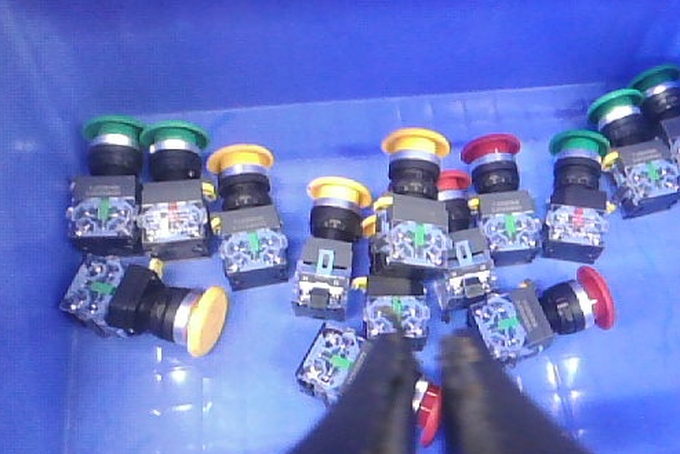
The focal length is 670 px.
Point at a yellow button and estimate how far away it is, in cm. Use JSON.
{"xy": [210, 311], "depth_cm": 35.2}
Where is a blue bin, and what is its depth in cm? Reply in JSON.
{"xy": [305, 39], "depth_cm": 39.5}
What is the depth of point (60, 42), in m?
0.361
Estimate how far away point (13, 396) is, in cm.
29.7
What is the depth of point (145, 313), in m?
0.352
